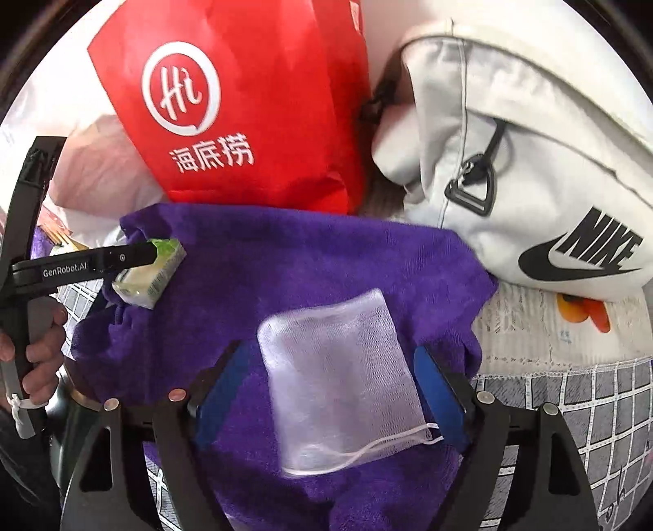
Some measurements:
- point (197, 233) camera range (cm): 23.2
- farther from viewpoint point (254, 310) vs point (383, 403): point (254, 310)
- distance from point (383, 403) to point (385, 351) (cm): 3.1
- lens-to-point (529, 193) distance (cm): 10.9
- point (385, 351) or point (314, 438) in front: point (314, 438)
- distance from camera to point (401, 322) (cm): 15.5
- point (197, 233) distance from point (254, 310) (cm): 11.8
